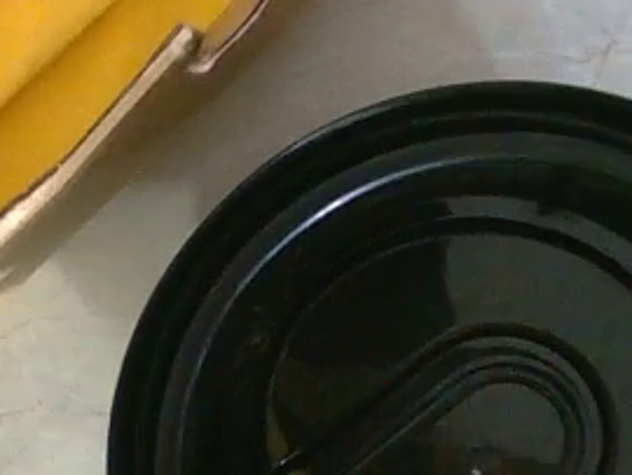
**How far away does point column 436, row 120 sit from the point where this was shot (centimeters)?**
10.8

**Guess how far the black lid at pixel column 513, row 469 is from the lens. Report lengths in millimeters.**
123

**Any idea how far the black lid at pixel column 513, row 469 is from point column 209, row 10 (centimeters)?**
7.1

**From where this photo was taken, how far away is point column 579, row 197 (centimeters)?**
11.3

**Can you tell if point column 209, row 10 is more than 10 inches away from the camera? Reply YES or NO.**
NO

